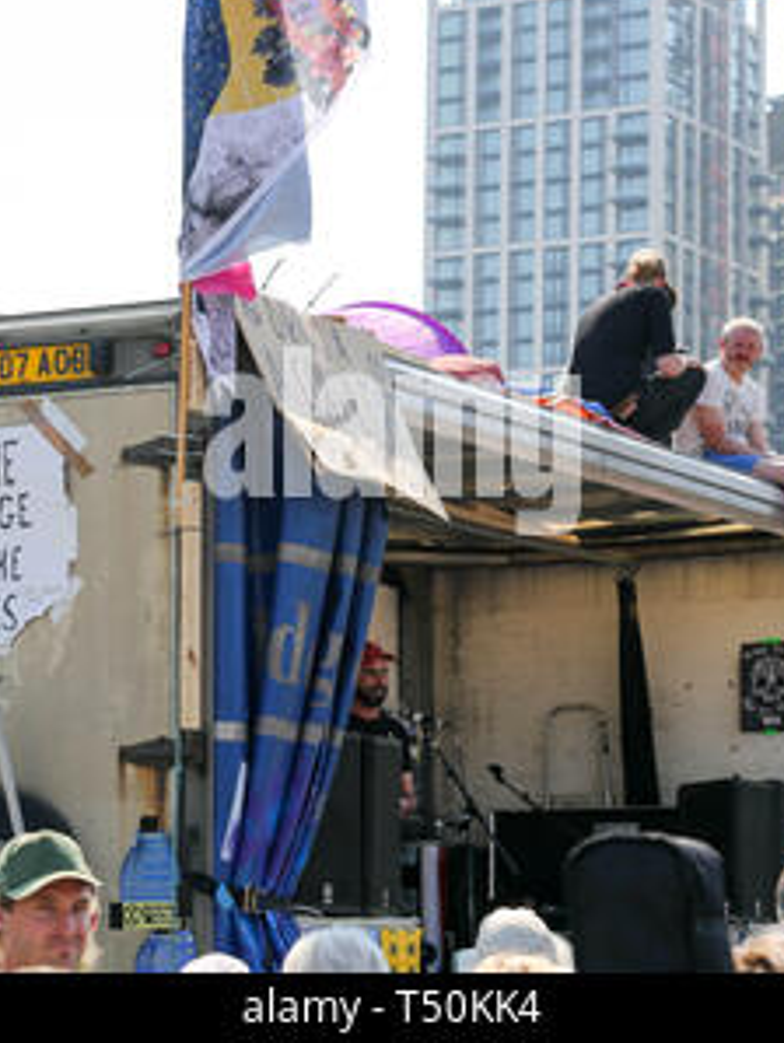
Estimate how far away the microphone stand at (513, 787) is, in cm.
1199.2
